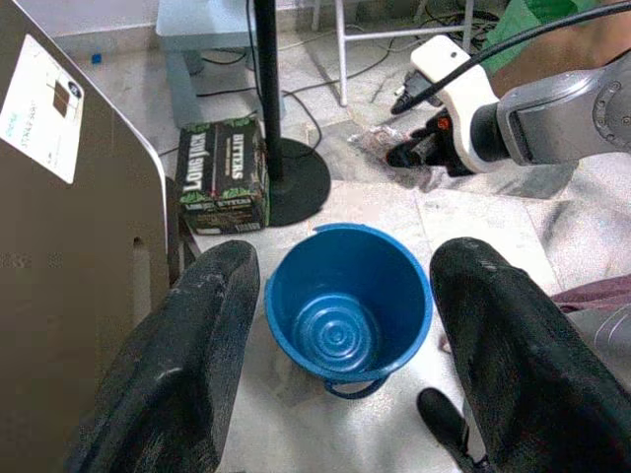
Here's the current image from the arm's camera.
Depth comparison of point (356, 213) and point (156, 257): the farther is point (356, 213).
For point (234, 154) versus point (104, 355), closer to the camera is point (104, 355).
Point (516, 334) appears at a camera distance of 6.4 centimeters.
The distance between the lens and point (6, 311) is 18.5 centimeters.
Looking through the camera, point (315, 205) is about 100.8 centimeters away.
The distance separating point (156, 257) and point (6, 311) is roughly 14.8 centimeters.
